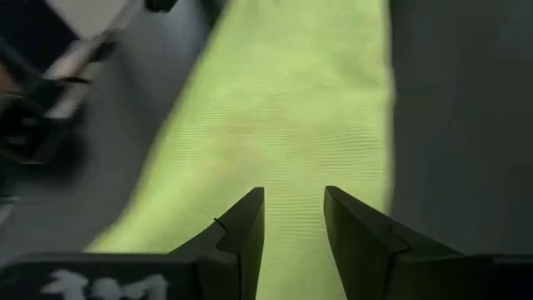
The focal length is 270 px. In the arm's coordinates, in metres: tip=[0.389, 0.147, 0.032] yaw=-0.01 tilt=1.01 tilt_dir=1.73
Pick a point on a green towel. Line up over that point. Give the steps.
Green towel: at (278, 124)
Spot straight below the gripper: (307, 228)
Error right in the picture ≈ -0.013 m
Error up in the picture ≈ 0.070 m
Picture right, in the arm's axes = (cos(yaw), sin(yaw)) = (cos(-0.01), sin(-0.01)) = (1.000, -0.010)
Picture up, in the arm's axes = (-sin(yaw), cos(yaw)) = (0.010, 1.000)
Move = error right × picture right + error up × picture up = -0.013 × (1.000, -0.010) + 0.070 × (0.010, 1.000) = (-0.012, 0.070) m
New position = tip + move = (0.389, 0.147) + (-0.012, 0.070) = (0.377, 0.217) m
Length of the move = √((-0.012)² + 0.070²) = 0.071 m
Lined up before the move (within 0.02 m)? 0.071 ≥ 0.02, so no
